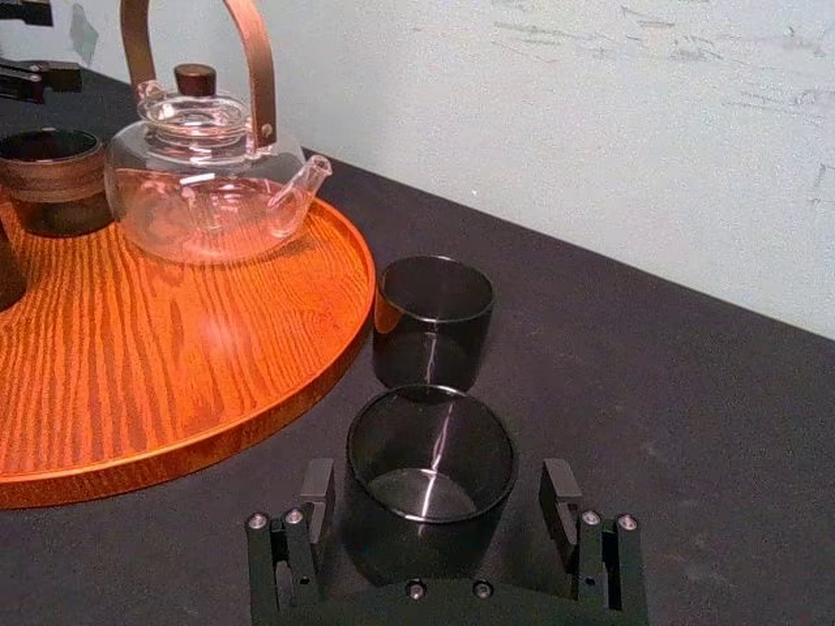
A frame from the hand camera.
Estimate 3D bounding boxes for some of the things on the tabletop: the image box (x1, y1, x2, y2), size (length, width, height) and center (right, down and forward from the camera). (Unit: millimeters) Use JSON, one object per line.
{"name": "black glass cup", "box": [342, 385, 517, 584], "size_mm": [75, 68, 53], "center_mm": [3, 72, 217]}

